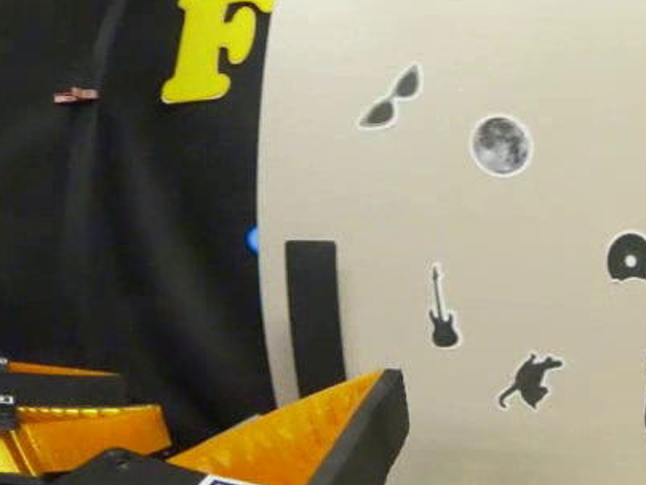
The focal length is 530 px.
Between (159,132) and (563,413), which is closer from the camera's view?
(563,413)

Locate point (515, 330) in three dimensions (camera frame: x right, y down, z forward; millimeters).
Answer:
(130, 74, 342)

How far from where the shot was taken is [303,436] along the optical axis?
12.5 centimetres

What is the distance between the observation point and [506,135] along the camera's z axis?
0.337 m

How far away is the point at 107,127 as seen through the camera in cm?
110.8

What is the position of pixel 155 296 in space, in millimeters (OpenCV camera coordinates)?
(-360, 139, 1050)

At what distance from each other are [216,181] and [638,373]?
33.24 inches

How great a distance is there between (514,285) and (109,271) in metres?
0.974

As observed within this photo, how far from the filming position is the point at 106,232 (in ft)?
3.603

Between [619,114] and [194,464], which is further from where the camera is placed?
[619,114]

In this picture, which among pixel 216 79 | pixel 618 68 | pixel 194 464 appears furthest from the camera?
pixel 216 79

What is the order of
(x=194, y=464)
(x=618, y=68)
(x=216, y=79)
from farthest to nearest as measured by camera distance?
(x=216, y=79), (x=618, y=68), (x=194, y=464)

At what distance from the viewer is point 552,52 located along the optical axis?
0.326m

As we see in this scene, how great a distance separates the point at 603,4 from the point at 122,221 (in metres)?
1.029

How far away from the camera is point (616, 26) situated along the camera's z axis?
0.311m

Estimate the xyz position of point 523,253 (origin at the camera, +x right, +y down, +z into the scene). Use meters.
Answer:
(0.138, 0.011, 0.338)

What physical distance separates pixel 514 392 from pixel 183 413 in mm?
872

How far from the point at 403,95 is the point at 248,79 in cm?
70.6

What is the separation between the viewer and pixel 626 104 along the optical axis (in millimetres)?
312

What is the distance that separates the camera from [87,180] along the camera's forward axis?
1112 millimetres

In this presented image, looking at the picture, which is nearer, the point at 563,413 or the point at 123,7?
the point at 563,413

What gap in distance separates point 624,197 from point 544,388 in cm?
17.0

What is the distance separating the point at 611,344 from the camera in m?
0.322
